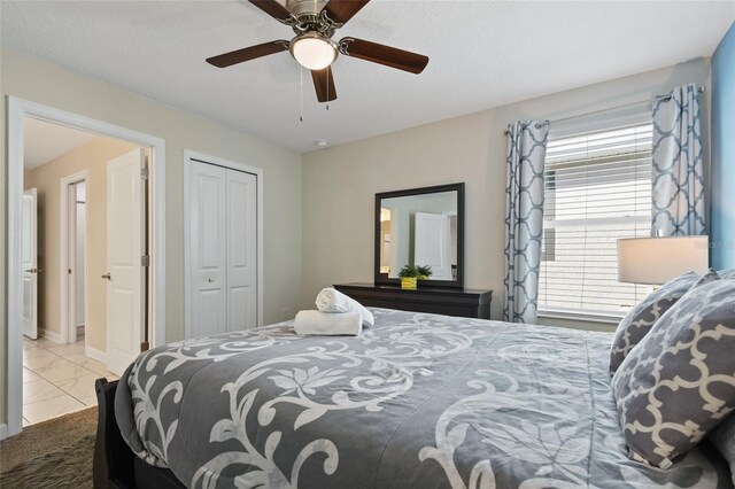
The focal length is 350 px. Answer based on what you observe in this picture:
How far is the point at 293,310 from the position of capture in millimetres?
4590

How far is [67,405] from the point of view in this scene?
270 centimetres

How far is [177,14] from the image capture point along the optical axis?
2029 mm

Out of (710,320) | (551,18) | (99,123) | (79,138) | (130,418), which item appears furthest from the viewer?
(79,138)

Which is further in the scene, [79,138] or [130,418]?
[79,138]

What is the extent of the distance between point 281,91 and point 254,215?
63.5 inches

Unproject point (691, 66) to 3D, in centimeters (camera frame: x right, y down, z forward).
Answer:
(226, -125, 247)

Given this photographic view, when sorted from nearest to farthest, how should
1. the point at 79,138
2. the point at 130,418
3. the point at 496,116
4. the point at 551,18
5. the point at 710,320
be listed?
1. the point at 710,320
2. the point at 130,418
3. the point at 551,18
4. the point at 496,116
5. the point at 79,138

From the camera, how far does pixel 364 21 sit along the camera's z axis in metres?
2.08

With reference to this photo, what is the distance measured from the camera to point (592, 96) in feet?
9.32

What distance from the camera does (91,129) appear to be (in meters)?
2.72

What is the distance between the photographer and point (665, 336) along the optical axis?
0.85m

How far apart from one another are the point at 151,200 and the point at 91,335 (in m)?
2.01

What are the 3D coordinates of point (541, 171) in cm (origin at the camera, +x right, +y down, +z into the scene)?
(146, -61, 297)

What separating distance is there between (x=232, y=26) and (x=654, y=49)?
2.72 metres

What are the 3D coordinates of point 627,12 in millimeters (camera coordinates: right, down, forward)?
(1466, -1311, 1996)

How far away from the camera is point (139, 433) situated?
1312 mm

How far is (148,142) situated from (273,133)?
128 centimetres

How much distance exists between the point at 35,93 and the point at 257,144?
1970 mm

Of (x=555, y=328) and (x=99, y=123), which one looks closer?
(x=555, y=328)

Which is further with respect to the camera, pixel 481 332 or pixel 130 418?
pixel 481 332

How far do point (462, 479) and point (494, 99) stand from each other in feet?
10.1

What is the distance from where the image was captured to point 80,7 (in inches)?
77.7
